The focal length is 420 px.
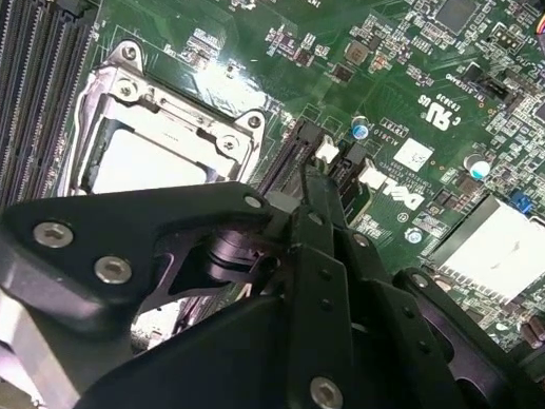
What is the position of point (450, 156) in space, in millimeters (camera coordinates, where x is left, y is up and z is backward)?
(-77, 21, -179)

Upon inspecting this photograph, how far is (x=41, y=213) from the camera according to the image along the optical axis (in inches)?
3.05

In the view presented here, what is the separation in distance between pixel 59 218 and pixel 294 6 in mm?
117

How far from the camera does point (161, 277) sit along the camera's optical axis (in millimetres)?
99

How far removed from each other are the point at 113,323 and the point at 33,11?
0.467 ft

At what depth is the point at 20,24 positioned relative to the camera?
0.162 m

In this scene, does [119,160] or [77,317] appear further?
[119,160]

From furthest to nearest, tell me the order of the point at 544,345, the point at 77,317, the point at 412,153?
the point at 544,345 > the point at 412,153 > the point at 77,317

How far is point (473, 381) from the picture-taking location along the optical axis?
0.100 meters

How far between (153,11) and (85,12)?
0.026m

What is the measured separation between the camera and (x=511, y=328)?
0.228 metres

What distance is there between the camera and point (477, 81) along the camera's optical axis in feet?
0.525

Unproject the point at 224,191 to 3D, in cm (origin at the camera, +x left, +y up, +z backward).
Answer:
(1.3, 0.4, -11.6)

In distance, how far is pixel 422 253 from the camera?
0.206 meters

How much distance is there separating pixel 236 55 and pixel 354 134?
5.6cm

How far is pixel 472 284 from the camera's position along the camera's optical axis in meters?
0.210

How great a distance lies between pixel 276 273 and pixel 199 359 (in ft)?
0.134

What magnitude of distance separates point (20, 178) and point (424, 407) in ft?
0.659

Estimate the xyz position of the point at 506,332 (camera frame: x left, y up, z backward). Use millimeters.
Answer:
(-132, -72, -229)

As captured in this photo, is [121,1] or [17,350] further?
[121,1]

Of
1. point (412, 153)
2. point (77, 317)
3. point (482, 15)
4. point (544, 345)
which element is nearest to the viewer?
point (77, 317)

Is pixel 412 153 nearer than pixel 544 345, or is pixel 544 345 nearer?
pixel 412 153

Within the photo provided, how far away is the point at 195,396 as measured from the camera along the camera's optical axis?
0.062 meters
